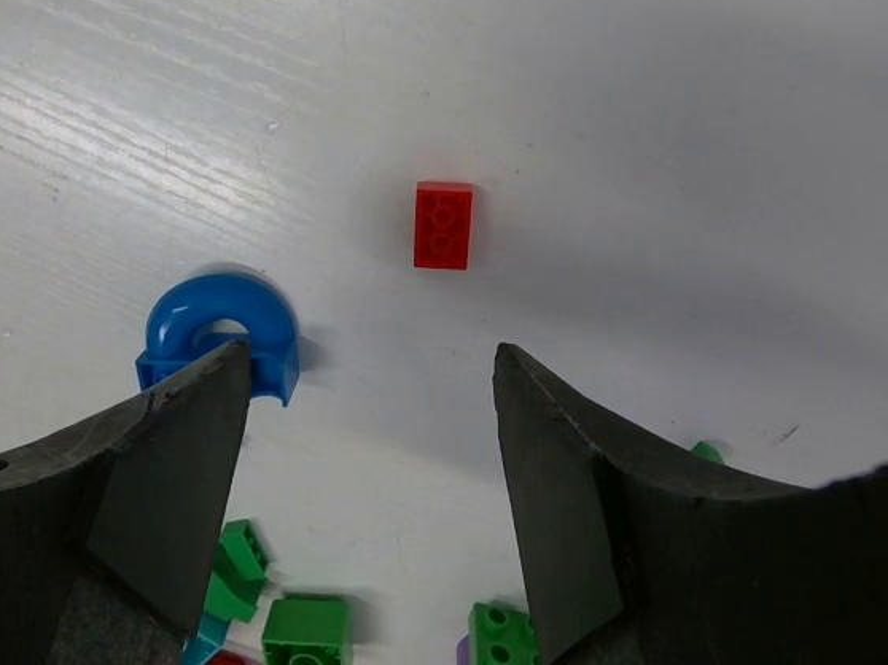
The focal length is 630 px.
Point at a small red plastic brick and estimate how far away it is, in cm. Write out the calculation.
Position in the image: (444, 207)
Opposite edges: (439, 267), (445, 183)
Apparent size = sqrt((445 - 439)**2 + (267 - 183)**2) = 84 px
Physical size ~ 2.5 cm
Depth = focal length * physical size / apparent size = 630 * 2.5 / 84 = 18.8 cm
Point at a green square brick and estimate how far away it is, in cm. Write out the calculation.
Position in the image: (306, 632)
Opposite edges: (264, 630), (349, 630)
Apparent size = 349 - 264 = 85 px
Physical size ~ 3.3 cm
Depth = focal length * physical size / apparent size = 630 * 3.3 / 85 = 24.5 cm
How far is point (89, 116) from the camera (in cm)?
18.7
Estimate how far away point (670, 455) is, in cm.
8.1
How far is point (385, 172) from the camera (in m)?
0.19
